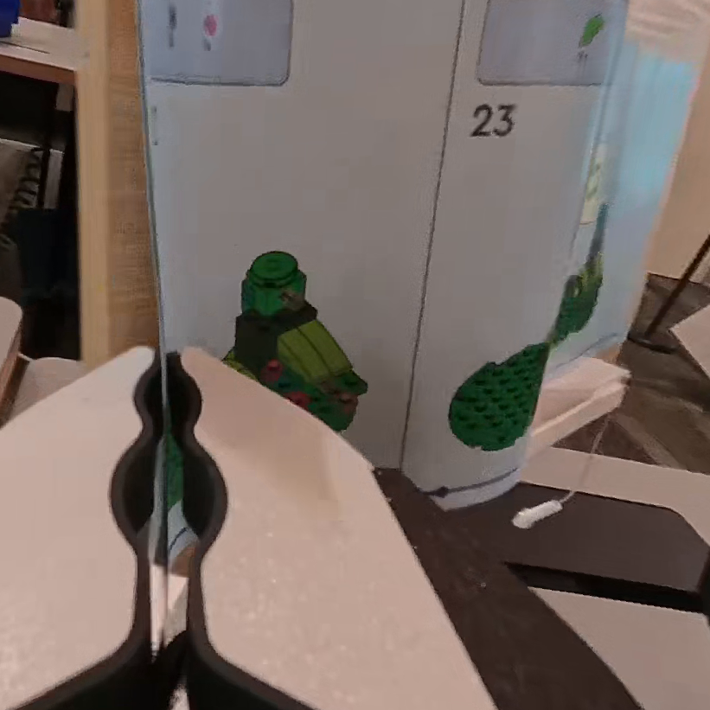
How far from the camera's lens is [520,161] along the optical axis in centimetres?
16.8

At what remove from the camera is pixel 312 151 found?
14.2 cm

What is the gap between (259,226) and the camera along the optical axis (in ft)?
0.459

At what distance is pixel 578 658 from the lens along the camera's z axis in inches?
3.04

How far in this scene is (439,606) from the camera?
8.0 centimetres
